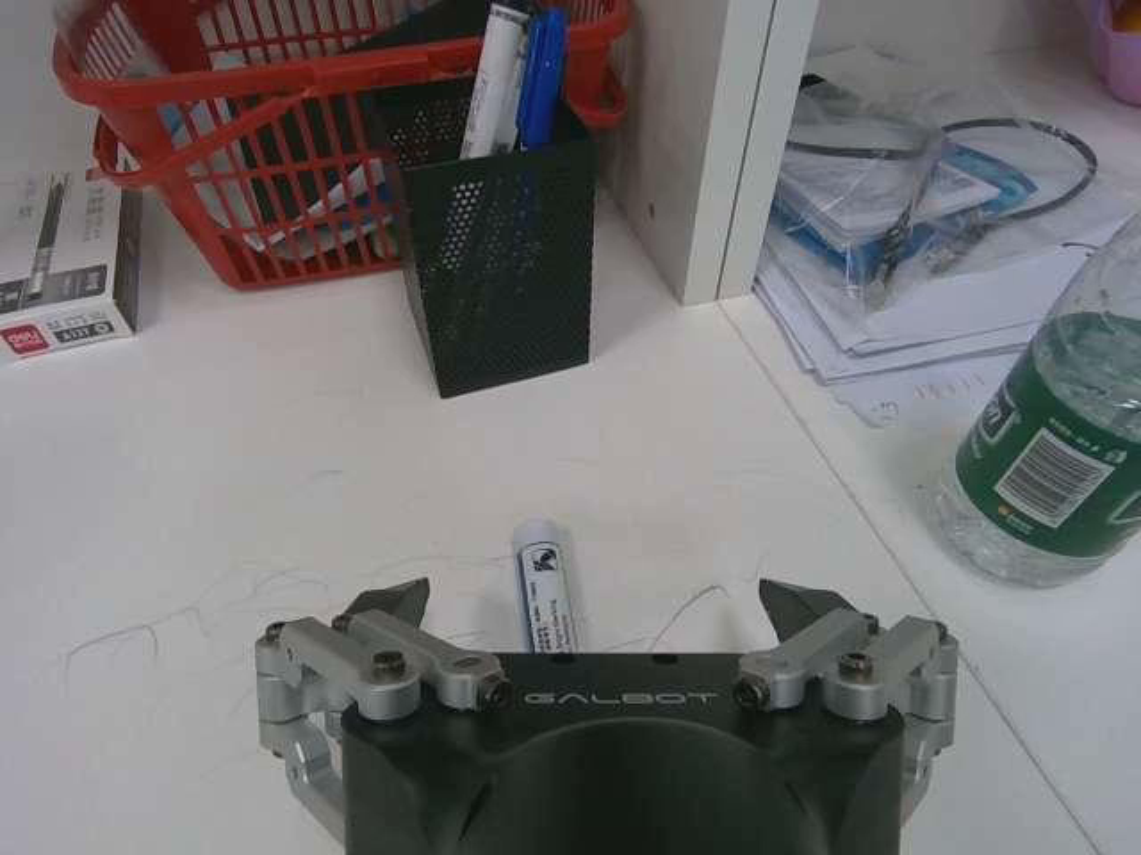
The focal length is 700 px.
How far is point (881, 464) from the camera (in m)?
0.289
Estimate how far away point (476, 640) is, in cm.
23.8
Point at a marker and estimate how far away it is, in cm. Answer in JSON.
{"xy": [544, 595], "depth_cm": 23.1}
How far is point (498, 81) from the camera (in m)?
0.273
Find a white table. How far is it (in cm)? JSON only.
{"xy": [213, 519], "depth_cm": 27.1}
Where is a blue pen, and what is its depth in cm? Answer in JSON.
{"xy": [541, 72], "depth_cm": 26.6}
